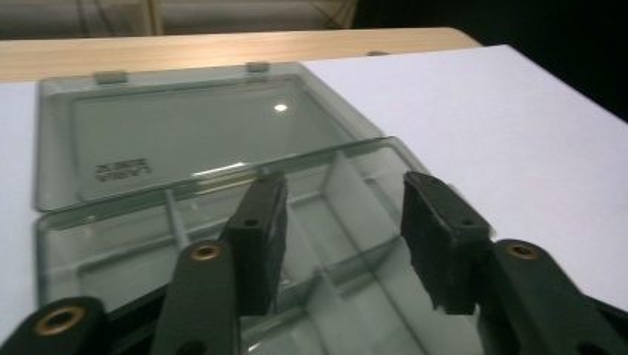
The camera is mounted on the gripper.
Say the depth of the lid at (193, 129).
A. 46.0 centimetres
B. 22.6 centimetres
B
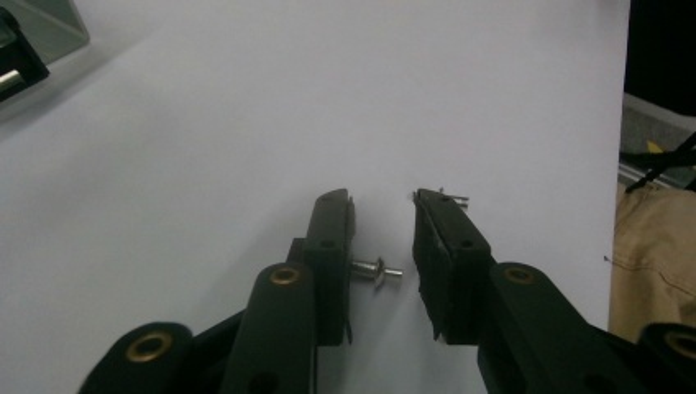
Say the depth of the small metal screw at (378, 271).
A. 5.7 centimetres
B. 11.0 centimetres
B
